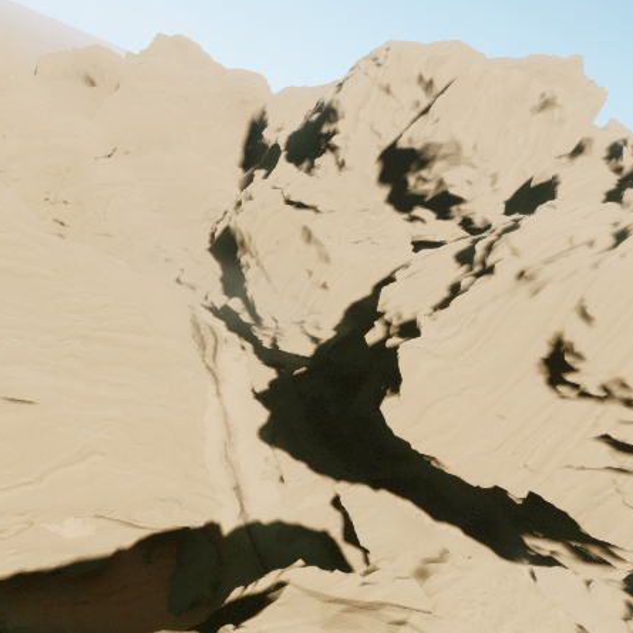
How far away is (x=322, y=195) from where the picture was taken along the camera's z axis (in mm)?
50063

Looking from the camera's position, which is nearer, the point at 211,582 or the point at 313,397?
the point at 211,582

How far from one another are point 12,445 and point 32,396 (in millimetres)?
2920

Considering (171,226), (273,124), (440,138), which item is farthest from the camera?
(273,124)

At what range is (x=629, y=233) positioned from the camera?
3336 cm

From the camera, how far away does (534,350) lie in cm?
3325

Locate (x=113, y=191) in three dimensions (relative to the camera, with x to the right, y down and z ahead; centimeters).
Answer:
(-2516, -1581, 5796)

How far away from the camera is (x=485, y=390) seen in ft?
109

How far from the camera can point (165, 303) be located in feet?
140

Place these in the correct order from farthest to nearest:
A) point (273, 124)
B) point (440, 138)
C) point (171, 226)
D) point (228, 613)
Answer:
point (273, 124)
point (171, 226)
point (440, 138)
point (228, 613)

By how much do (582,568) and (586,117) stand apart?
1888 inches

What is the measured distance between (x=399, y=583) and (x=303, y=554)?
2411cm

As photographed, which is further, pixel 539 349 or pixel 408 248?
pixel 408 248

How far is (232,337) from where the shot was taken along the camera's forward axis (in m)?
56.4

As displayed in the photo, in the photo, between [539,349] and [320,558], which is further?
[320,558]

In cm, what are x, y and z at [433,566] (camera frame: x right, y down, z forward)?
(620, 1302, 2420)

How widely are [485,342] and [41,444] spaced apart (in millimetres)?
30397

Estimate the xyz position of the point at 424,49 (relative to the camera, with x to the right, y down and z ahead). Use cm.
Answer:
(1114, -2740, 4436)

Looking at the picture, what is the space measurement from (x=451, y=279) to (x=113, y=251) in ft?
140

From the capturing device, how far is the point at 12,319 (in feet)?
104

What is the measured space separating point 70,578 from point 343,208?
4041 cm

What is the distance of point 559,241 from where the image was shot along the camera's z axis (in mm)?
37155

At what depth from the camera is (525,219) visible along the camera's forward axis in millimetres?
41064
